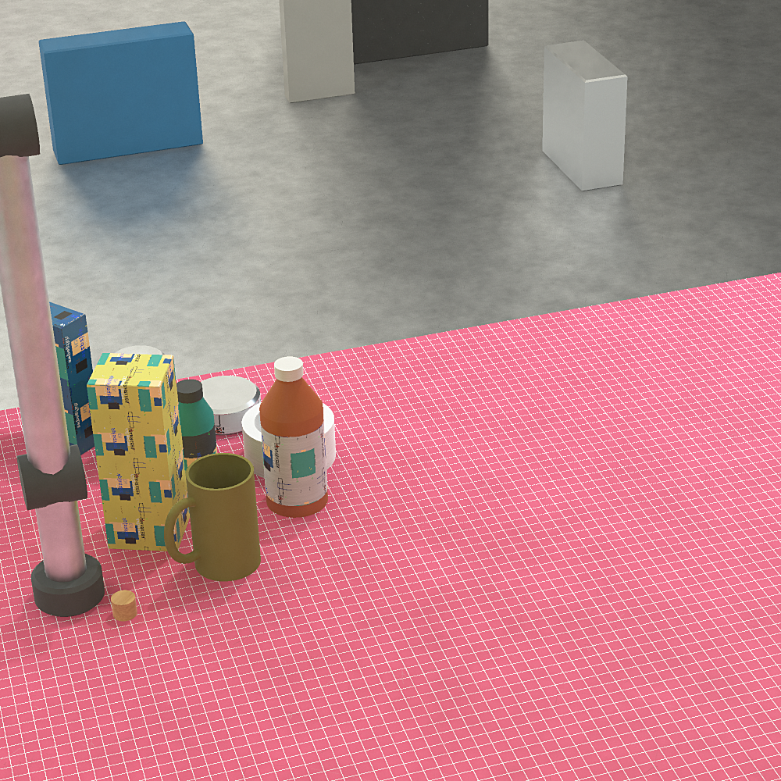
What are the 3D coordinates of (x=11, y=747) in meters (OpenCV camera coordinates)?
(-0.344, 0.324, 1.629)

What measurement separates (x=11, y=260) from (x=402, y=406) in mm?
643

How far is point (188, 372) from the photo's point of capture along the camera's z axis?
343.6 cm

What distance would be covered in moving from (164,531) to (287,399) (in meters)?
0.193

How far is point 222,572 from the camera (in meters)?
1.828

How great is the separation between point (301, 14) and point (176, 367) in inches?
54.44

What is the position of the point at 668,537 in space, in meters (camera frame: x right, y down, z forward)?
(0.291, 0.154, 1.879)

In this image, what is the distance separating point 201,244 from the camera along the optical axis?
3908 millimetres

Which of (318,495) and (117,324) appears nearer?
(318,495)

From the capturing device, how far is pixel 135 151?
4.339 meters

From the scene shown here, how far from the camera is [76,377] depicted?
2002 millimetres

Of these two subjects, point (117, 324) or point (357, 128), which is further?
point (357, 128)

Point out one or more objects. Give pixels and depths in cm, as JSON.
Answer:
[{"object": "box", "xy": [137, 448], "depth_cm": 181.8}, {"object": "cylinder", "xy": [123, 605], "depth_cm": 177.3}]

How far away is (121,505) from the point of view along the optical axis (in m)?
1.857

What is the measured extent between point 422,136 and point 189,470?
269.1cm

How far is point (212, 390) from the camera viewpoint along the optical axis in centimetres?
209.4

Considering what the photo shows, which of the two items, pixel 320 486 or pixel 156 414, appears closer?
pixel 156 414

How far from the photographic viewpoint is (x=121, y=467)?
183.2cm
